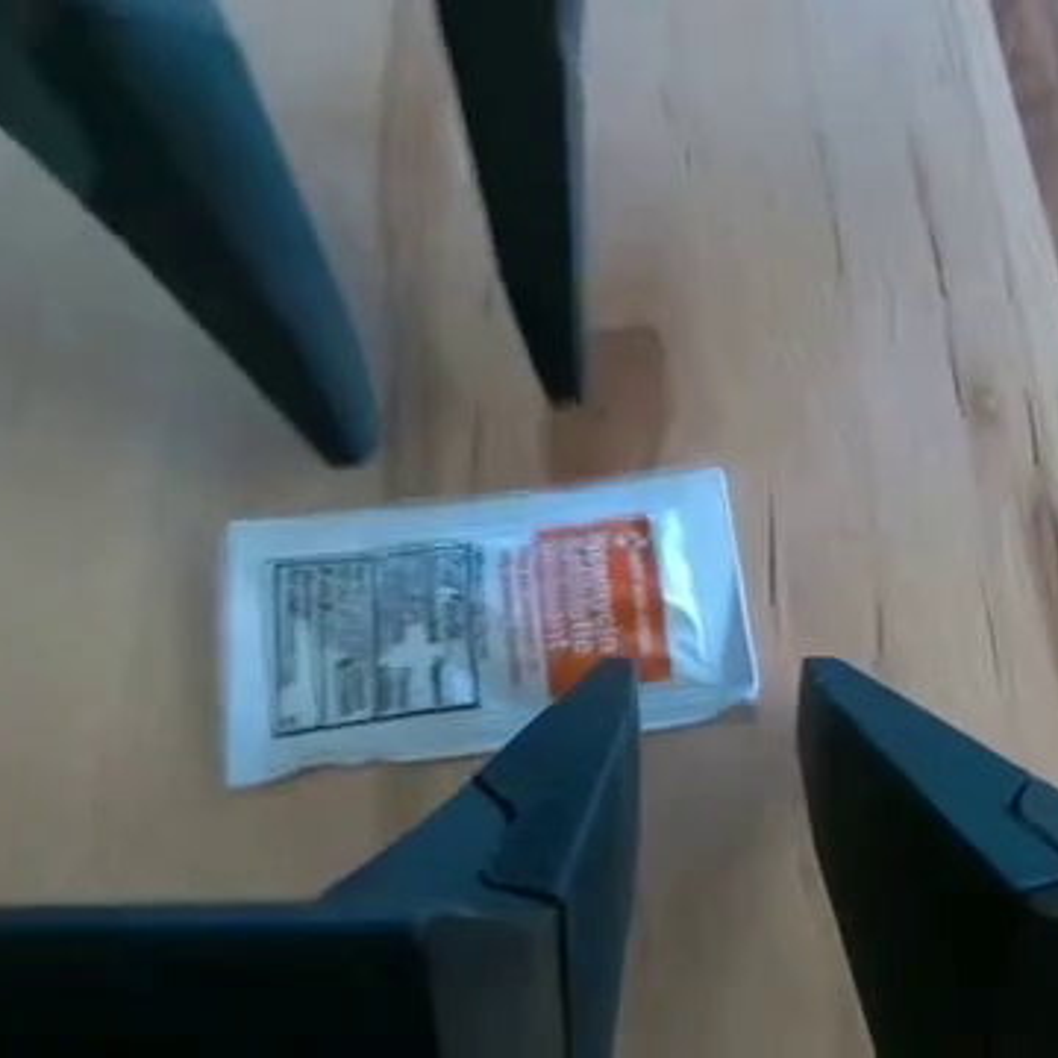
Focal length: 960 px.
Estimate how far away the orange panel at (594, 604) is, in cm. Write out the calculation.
Actual size ≈ 1.6 cm
Endpoints: (533, 614), (661, 595)
Size in pixels = sqrt((661 - 533)^2 + (614 - 595)^2) = 129 px
Depth = focal length * actual size / size in pixels = 960 * 1.6 / 129 = 11.9 cm
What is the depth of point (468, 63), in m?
0.093
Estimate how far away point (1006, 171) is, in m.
0.145
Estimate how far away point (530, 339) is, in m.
0.108
